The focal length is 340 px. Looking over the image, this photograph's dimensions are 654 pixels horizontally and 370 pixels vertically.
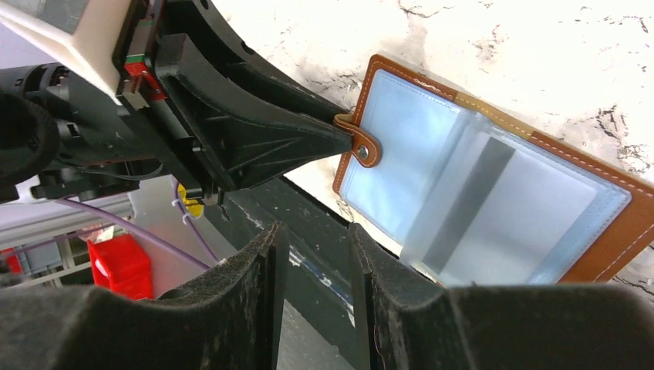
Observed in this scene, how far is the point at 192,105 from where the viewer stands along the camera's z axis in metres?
0.150

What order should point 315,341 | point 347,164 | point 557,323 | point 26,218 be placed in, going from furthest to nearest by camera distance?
point 26,218 > point 315,341 > point 347,164 > point 557,323

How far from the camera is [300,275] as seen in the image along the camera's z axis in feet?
1.040

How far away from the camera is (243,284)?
0.264 feet

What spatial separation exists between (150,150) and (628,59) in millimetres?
206

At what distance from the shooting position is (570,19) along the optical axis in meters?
0.136

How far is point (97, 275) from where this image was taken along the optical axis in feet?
2.291

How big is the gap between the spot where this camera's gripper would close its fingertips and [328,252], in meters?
0.139

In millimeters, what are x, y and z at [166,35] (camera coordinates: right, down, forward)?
(-67, -63, 137)

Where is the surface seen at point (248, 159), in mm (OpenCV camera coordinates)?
(-47, -16, 196)

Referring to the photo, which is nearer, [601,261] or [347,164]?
[601,261]

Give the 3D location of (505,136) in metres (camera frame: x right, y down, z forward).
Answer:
(0.086, -0.025, 0.162)

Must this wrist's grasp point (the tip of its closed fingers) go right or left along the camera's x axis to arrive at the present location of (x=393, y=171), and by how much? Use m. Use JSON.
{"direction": "right", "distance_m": 0.046}

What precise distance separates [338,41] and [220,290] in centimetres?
19.2

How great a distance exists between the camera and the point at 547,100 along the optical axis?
148mm

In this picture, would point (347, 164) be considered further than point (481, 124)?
Yes

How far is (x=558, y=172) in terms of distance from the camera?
149 millimetres

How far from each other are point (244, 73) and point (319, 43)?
7.3cm

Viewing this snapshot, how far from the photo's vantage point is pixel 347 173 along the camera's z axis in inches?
9.35

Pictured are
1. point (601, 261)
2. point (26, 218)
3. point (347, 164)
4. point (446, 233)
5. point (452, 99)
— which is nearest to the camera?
point (601, 261)

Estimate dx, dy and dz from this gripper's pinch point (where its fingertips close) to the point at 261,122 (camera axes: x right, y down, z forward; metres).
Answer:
(-0.029, -0.051, 0.020)

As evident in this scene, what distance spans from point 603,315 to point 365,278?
0.189 feet

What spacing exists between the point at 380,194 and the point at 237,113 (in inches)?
4.26

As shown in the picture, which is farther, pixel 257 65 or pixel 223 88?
pixel 257 65

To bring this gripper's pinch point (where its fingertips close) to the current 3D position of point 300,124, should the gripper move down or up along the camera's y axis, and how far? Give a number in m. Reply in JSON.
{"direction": "up", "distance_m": 0.054}

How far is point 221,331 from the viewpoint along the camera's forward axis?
62mm
